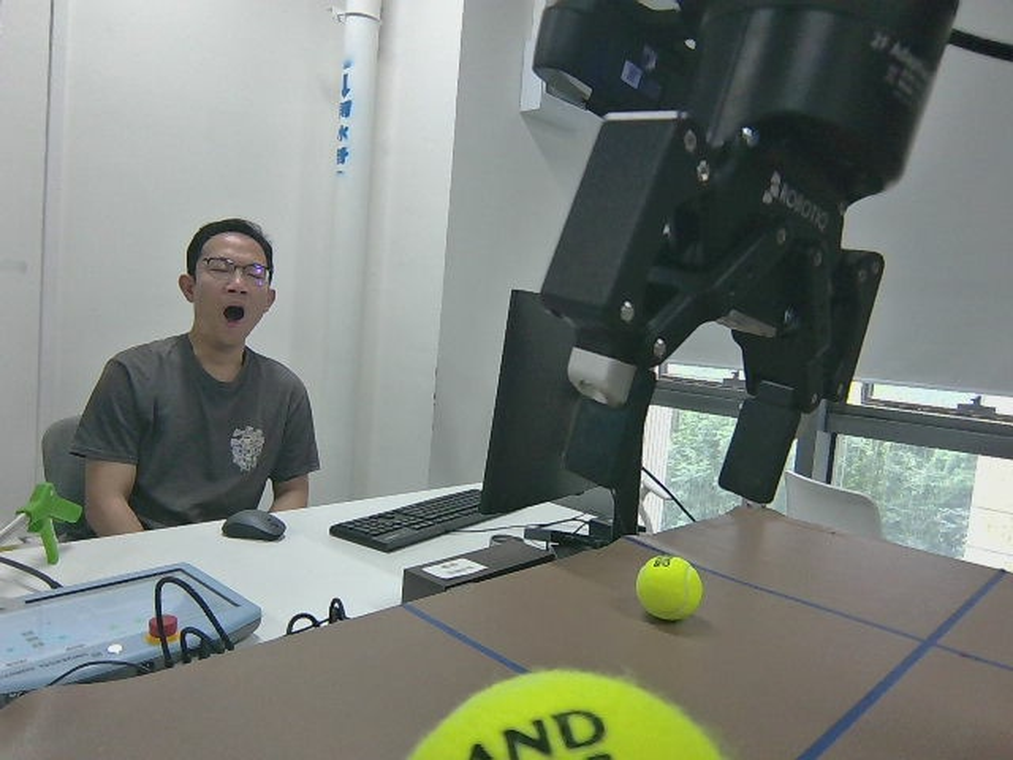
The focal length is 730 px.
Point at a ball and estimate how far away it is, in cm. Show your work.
Pixel: (670, 586)
Endpoints: (637, 588), (701, 588)
Apparent size = 701 - 637 = 64 px
Real size ≈ 6.8 cm
Distance from the camera = focal length * real size / apparent size = 730 * 6.8 / 64 = 77.6 cm
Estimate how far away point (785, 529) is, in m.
1.194
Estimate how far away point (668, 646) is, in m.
0.722
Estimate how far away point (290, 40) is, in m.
2.409
